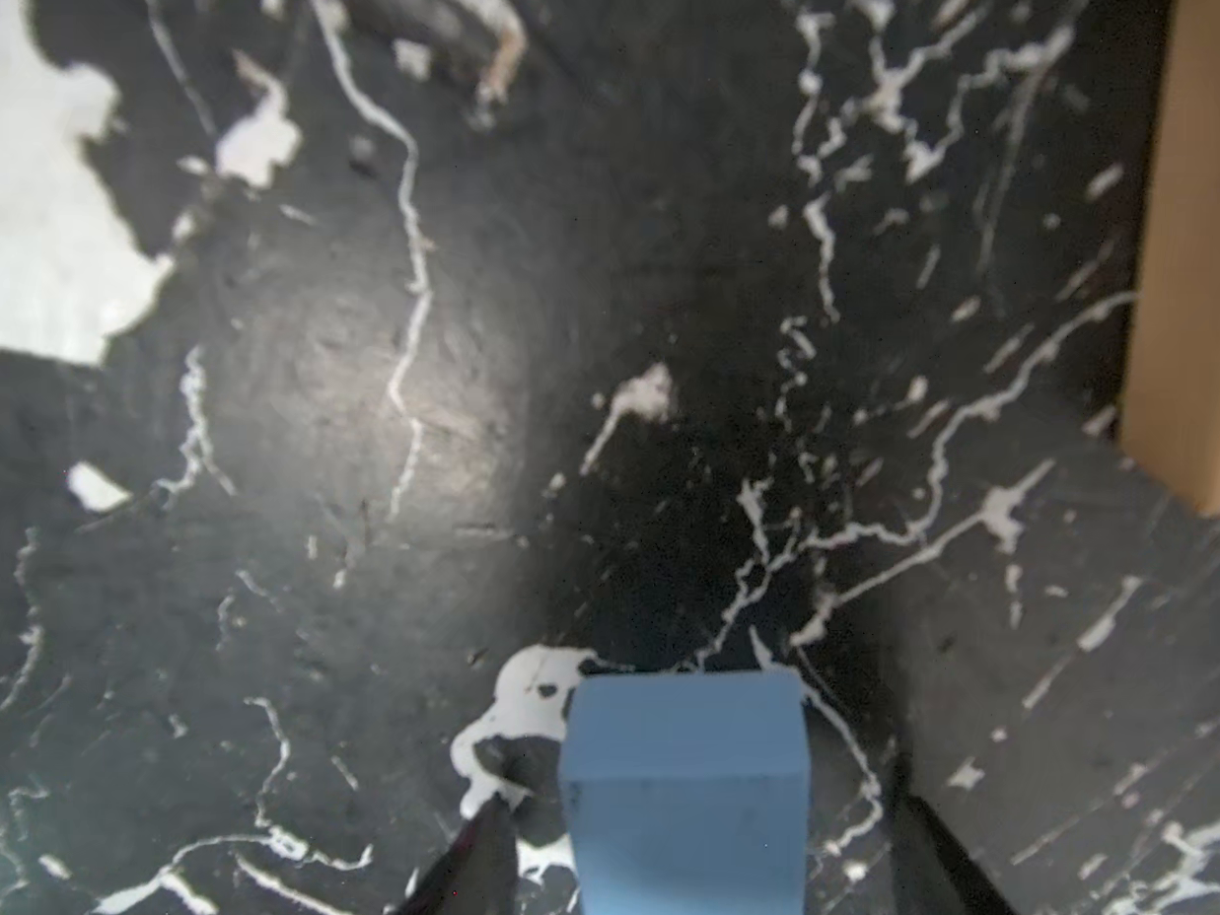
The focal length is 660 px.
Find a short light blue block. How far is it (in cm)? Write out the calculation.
Pixel: (686, 750)
Edge pixels: (575, 855), (804, 855)
Size in pixels = 804 - 575 = 229 px
Actual size ≈ 2.7 cm
Depth = focal length · actual size / size in pixels = 660 · 2.7 / 229 = 7.8 cm
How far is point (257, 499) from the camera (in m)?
0.077
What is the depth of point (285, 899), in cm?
10.7
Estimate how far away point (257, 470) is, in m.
0.075
